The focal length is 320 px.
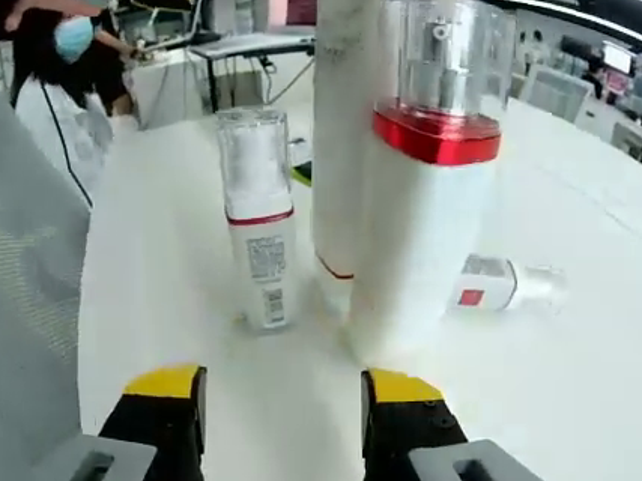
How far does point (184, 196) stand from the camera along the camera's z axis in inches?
11.80

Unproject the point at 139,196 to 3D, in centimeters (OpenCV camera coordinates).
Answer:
(-19.5, -4.7, 30.0)

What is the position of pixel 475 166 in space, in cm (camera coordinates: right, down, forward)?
(4.8, -2.2, 8.8)

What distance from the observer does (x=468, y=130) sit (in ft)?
0.269

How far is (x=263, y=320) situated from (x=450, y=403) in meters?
0.112

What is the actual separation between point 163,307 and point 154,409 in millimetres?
131

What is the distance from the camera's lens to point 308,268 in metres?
0.225

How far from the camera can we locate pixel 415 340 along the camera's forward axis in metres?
0.146

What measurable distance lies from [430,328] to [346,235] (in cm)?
6.1

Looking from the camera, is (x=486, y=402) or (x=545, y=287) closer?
(x=486, y=402)

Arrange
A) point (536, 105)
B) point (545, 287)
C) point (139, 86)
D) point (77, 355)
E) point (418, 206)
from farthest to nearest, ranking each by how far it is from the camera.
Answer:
point (139, 86) > point (536, 105) > point (545, 287) > point (77, 355) > point (418, 206)

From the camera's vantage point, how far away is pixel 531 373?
153mm

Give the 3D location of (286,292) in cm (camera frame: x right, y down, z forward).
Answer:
(-1.7, 2.6, 15.5)

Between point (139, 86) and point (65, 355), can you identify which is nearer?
point (65, 355)

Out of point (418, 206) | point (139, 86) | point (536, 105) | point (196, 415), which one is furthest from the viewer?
point (139, 86)

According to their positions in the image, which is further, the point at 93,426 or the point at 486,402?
the point at 486,402

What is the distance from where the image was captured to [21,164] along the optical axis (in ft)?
0.612

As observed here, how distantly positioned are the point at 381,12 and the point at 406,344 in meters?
0.142

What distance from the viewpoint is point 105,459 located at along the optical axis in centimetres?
4.5

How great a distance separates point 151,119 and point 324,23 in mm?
1864

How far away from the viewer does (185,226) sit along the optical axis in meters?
0.259

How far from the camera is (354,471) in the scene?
0.118 metres

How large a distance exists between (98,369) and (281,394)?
4.35 inches
